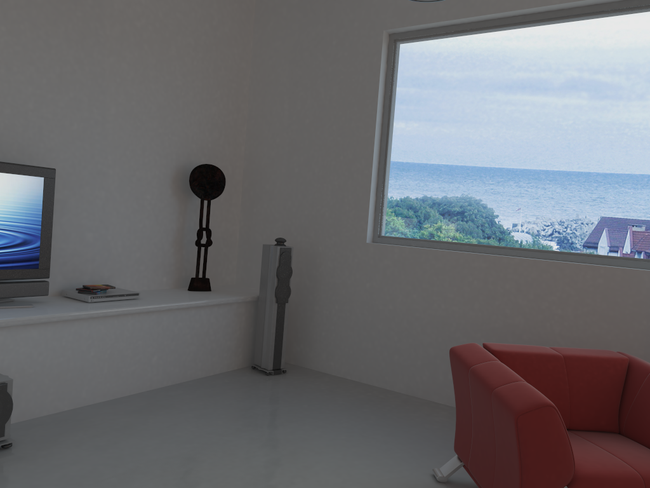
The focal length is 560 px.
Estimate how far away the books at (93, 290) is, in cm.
414.1
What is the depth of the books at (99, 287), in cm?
418.0
